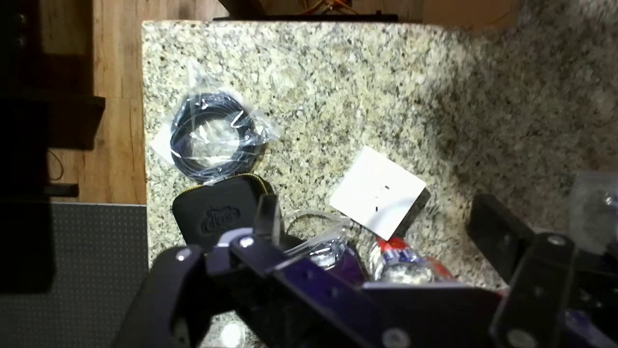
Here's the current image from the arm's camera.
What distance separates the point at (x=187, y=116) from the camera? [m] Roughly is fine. 0.5 meters
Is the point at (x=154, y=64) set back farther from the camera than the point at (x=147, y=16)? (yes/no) no
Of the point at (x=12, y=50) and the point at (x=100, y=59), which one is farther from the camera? the point at (x=100, y=59)
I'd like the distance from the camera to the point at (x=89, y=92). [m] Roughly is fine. 1.5 meters
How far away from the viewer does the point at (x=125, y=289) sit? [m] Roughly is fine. 1.6 meters
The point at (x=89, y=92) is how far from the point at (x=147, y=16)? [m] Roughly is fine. 0.4 meters
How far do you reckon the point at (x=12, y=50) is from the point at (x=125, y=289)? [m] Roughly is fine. 1.0 meters
